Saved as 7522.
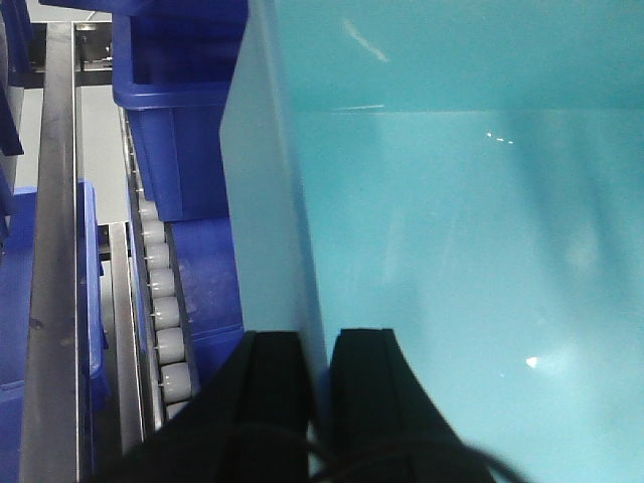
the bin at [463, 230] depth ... 9.2 inches.
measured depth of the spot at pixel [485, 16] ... 8.8 inches.
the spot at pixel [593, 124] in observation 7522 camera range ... 11.0 inches.
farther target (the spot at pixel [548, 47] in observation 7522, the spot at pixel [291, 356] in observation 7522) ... The spot at pixel [548, 47] in observation 7522.
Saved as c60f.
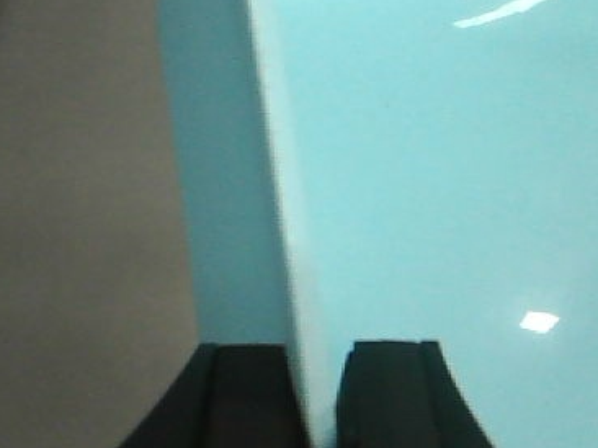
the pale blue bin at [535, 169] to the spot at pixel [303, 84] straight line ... 2.7 inches.
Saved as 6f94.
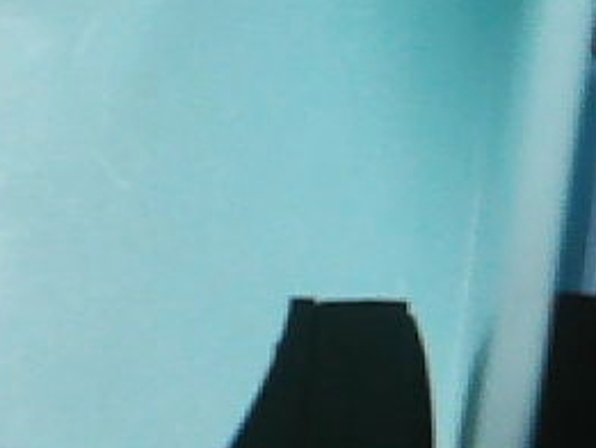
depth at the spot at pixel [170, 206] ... 7.8 inches.
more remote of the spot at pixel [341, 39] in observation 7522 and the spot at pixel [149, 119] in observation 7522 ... The spot at pixel [149, 119] in observation 7522.
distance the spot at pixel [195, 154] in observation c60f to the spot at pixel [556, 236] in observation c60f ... 4.0 inches.
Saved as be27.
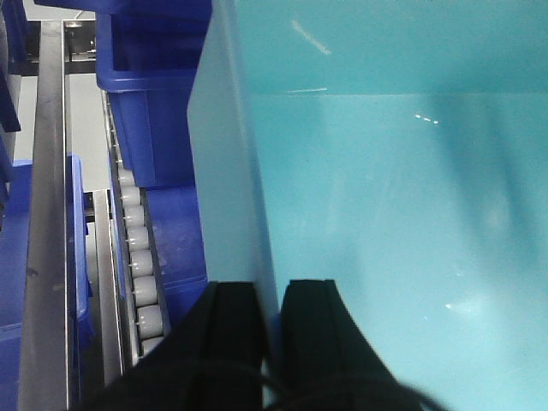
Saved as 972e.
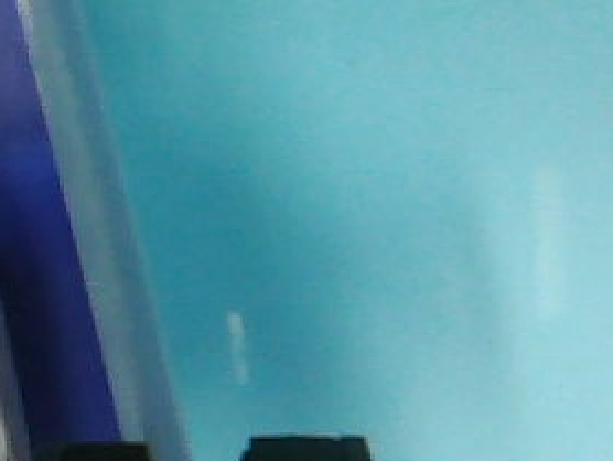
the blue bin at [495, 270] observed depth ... 8.6 inches.
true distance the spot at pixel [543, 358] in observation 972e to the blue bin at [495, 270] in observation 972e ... 0.8 inches.
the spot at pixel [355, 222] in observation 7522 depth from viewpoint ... 9.1 inches.
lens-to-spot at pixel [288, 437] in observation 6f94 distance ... 3.4 inches.
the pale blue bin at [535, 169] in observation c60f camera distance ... 8.9 inches.
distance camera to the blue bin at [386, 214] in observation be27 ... 9.1 inches.
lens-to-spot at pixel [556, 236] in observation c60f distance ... 8.7 inches.
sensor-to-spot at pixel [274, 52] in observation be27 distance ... 8.7 inches.
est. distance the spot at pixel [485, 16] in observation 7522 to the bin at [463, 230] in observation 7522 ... 3.8 inches.
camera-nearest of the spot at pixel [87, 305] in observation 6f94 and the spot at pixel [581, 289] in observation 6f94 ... The spot at pixel [87, 305] in observation 6f94.
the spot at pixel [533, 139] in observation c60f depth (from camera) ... 9.0 inches.
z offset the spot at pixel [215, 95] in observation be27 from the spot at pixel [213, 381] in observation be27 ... 3.1 inches.
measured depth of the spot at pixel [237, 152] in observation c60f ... 5.1 inches.
